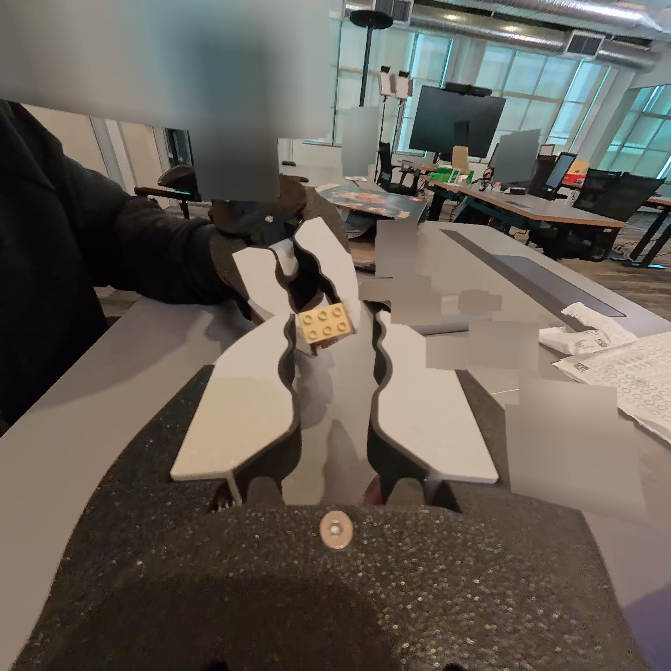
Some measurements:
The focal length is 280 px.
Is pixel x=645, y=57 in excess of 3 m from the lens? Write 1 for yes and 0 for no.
1
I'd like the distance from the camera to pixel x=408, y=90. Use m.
4.076 m.
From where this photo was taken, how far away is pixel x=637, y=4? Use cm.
364.2 cm.
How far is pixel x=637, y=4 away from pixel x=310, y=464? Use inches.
268.1 in.
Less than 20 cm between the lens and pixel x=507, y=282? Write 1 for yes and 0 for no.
0
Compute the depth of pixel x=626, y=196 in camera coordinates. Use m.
2.304 m.
